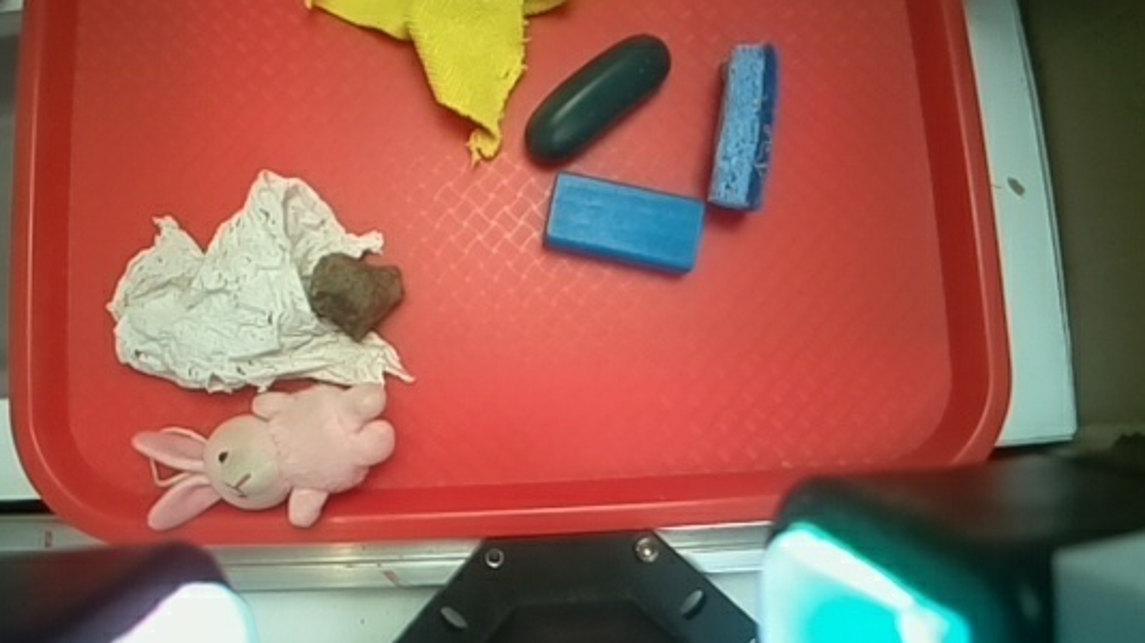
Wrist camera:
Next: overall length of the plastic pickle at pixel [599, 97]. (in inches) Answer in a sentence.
Lengthwise, the plastic pickle at pixel [599, 97] comes in at around 2.8 in.
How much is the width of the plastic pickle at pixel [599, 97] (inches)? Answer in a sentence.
Width-wise, the plastic pickle at pixel [599, 97] comes in at 1.1 in.
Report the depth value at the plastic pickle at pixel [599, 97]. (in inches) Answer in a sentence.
The picture puts the plastic pickle at pixel [599, 97] at a depth of 11.2 in.
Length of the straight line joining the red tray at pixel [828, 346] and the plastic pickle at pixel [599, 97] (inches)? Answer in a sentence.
The plastic pickle at pixel [599, 97] lies at a distance from the red tray at pixel [828, 346] of about 5.5 in.
